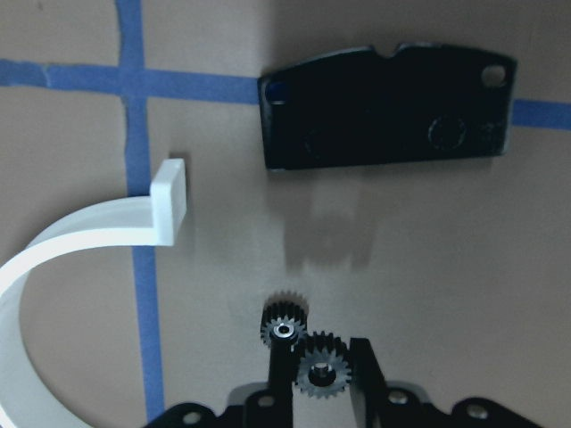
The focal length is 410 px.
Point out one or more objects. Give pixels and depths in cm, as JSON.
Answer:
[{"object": "white curved strip", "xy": [98, 223], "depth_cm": 15.7}, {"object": "bearing gear", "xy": [285, 324], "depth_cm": 18.7}, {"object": "flat black block", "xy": [384, 107], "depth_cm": 14.6}]

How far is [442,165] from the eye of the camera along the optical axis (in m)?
0.166

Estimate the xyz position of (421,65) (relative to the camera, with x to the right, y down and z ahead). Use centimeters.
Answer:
(4.5, -5.1, 14.0)

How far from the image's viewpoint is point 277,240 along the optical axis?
18.0 cm

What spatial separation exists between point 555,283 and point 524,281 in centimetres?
1.5

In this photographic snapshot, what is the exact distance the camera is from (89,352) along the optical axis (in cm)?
20.6

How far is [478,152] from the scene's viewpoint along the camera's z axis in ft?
0.501

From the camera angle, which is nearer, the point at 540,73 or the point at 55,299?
the point at 540,73

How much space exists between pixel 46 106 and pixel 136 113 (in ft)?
0.111

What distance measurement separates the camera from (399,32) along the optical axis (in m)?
0.146

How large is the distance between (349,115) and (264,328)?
100 mm

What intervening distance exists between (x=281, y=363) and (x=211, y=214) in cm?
6.9

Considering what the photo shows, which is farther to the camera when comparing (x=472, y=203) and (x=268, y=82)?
(x=472, y=203)

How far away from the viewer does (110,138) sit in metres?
0.162

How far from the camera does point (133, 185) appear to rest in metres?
0.170

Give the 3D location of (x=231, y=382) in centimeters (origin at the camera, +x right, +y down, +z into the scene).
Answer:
(-2.9, 8.6, 21.3)

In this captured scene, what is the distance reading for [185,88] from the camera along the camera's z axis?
0.154 m

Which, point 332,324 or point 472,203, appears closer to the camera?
point 472,203
